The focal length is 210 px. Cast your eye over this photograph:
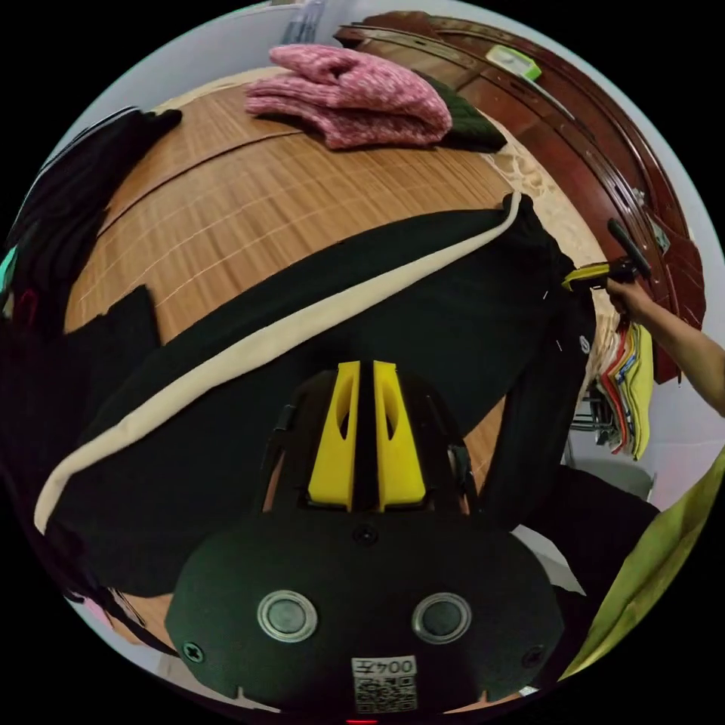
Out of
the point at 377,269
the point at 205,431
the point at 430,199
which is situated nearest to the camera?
the point at 205,431

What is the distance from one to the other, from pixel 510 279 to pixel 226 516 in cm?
49.4

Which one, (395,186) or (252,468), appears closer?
(252,468)

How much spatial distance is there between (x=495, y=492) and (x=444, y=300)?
0.271 m

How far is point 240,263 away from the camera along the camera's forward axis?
19.9 cm

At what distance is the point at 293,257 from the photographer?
215mm

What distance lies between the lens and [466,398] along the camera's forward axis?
0.764 feet

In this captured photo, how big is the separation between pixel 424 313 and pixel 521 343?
0.174 meters

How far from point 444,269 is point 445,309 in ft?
0.191

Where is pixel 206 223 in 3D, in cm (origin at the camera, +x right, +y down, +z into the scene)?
(-20.6, -18.8, 18.9)

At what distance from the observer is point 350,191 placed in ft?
0.801

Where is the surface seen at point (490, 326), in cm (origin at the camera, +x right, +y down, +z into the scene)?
(16.8, -5.7, 25.4)

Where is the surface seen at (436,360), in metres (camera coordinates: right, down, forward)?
(0.077, -0.009, 0.226)

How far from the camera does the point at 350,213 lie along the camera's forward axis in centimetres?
23.9

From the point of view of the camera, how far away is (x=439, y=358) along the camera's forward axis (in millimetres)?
228

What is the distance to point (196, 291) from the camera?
0.604 feet

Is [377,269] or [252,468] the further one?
[377,269]

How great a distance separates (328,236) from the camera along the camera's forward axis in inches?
8.98

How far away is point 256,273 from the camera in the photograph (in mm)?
203

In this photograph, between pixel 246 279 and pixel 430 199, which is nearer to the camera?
pixel 246 279

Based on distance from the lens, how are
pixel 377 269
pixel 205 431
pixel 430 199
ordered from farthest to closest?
pixel 430 199, pixel 377 269, pixel 205 431

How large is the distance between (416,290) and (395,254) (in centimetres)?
4.9
